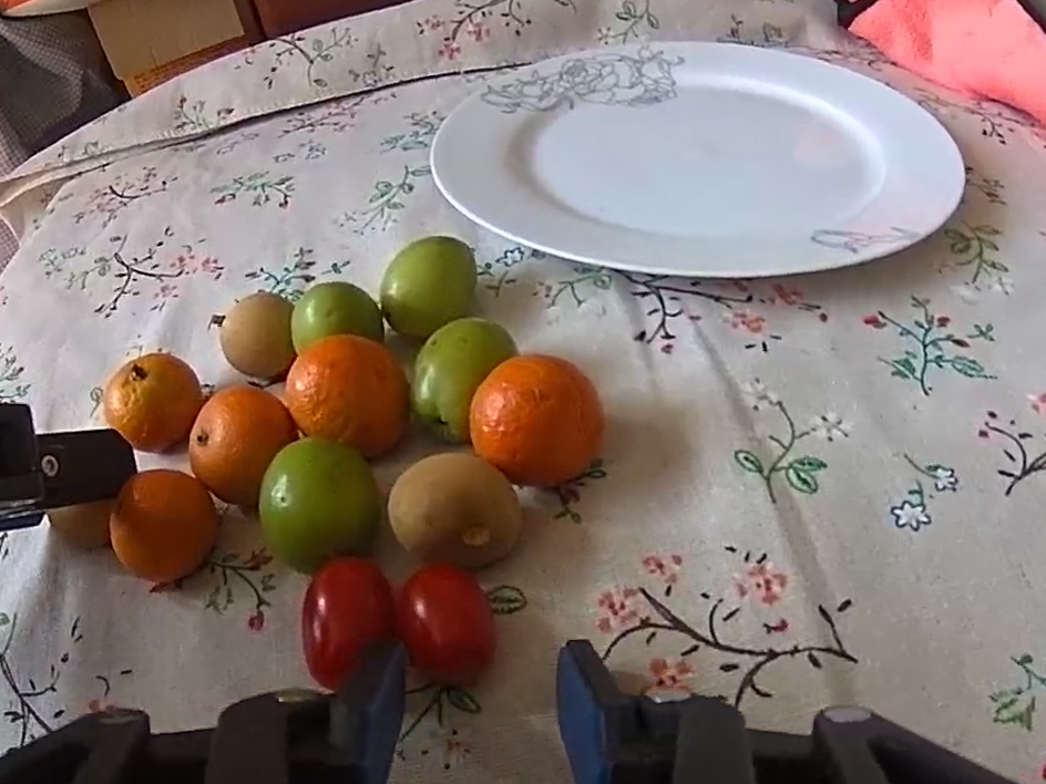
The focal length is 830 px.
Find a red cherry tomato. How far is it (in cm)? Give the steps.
Position in the image: (349, 602)
Edge pixels: (301, 623), (396, 623)
Size in pixels = 396 - 301 = 95 px
Physical size ≈ 2.1 cm
Depth = focal length × physical size / size in pixels = 830 × 2.1 / 95 = 18.3 cm
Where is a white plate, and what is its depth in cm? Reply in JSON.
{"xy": [668, 157], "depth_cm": 29.4}
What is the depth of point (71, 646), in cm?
20.0
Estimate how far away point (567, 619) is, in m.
0.177
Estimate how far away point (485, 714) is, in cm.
16.7
